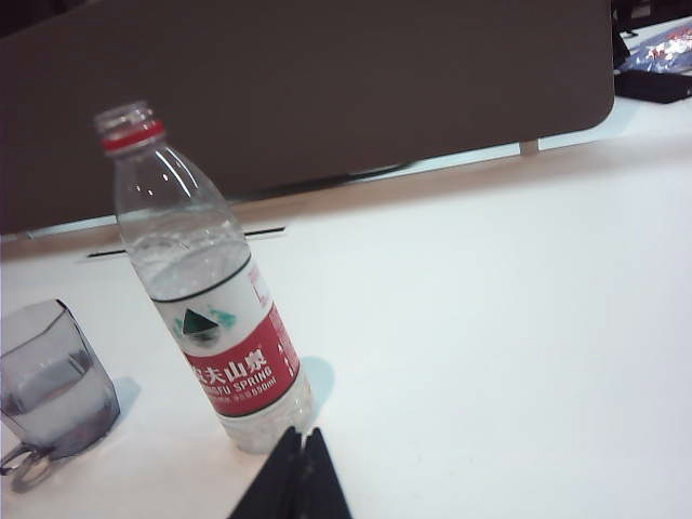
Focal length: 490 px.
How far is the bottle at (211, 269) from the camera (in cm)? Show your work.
Physical span: about 6.0 cm
Edge pixels: (151, 299), (250, 250)
Span in pixels = sqrt((250 - 151)^2 + (299 - 250)^2) = 110 px
Distance = focal length * physical span / span in pixels = 490 * 6.0 / 110 = 26.7 cm
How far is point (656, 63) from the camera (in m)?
0.793
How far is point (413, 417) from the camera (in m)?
0.315
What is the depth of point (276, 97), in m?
0.692
